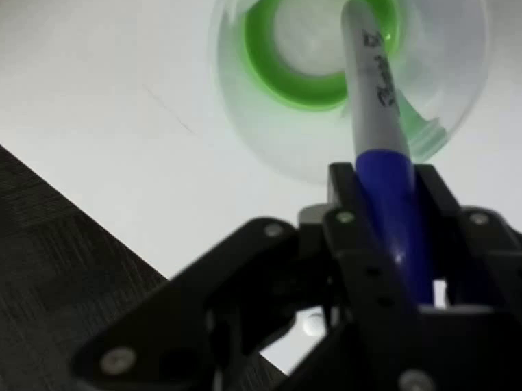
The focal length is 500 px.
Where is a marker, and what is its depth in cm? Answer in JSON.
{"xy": [383, 164], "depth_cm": 15.7}
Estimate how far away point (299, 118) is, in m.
0.238
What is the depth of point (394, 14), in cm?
22.9
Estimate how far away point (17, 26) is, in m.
0.213
